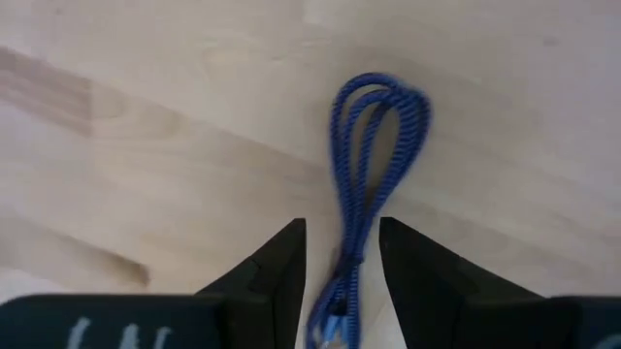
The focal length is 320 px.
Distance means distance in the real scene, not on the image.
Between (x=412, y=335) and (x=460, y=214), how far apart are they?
2.33 inches

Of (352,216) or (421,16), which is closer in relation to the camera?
(421,16)

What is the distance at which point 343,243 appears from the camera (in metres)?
0.14

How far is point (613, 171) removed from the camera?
10.3 cm

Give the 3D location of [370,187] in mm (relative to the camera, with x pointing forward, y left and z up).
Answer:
(124, -23, -4)

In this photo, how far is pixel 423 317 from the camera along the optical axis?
0.07 metres

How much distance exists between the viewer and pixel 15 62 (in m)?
0.13

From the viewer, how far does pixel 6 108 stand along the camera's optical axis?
0.471 feet

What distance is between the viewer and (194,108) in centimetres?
12.4

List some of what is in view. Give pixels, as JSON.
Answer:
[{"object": "folded purple-blue braided USB-C cable", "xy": [364, 195]}]

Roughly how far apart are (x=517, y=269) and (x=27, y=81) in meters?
0.22

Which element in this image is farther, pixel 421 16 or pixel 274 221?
pixel 274 221

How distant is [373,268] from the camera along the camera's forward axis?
14.4cm

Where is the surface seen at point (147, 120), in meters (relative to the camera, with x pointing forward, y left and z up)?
(0.131, 0.069, 0.023)

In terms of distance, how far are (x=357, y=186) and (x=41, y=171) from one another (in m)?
0.16

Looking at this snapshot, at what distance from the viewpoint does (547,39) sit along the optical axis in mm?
90

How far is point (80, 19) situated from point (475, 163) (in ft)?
0.51

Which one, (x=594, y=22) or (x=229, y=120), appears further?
(x=229, y=120)
